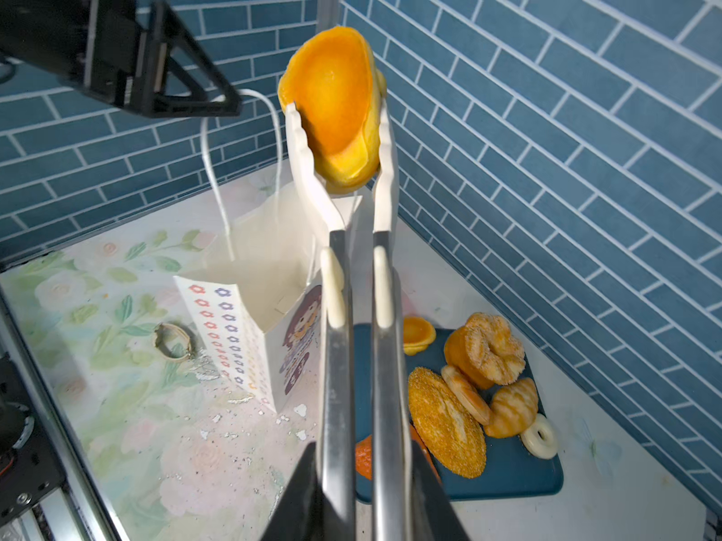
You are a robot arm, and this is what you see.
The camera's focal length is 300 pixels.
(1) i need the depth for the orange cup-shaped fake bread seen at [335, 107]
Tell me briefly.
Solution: The depth is 14.0 cm.
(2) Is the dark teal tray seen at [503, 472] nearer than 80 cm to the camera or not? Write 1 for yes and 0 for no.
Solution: 1
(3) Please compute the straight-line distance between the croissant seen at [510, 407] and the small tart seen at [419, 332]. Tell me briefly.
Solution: ~19.0 cm
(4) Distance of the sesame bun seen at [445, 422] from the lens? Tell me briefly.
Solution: Maybe 46.9 cm.
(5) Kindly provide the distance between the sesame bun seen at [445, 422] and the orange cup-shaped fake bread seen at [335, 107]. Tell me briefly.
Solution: That's roughly 46.2 cm.
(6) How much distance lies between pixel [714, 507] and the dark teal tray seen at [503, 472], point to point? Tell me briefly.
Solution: approx 45.0 cm
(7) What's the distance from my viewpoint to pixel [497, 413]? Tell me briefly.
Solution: About 51.6 cm.
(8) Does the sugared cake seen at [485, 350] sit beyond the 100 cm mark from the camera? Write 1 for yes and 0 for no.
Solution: 0
